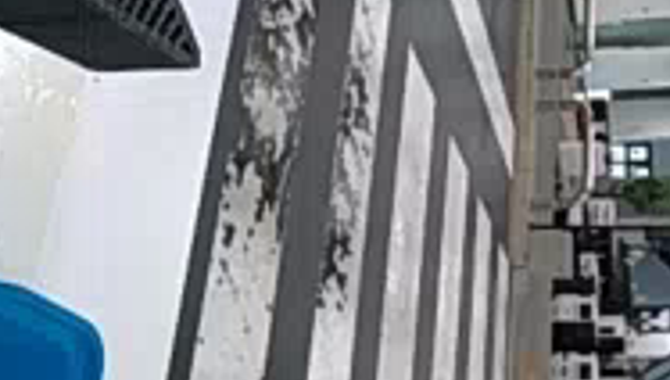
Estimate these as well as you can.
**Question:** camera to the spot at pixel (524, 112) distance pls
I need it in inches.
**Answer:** 282.9

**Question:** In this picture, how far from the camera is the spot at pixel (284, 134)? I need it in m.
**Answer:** 2.625

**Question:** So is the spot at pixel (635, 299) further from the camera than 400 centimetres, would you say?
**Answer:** Yes.

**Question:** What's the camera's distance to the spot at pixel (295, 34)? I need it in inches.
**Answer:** 107.9

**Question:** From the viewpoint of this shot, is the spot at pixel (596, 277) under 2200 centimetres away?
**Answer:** Yes.

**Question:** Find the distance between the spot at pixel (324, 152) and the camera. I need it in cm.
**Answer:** 291.7

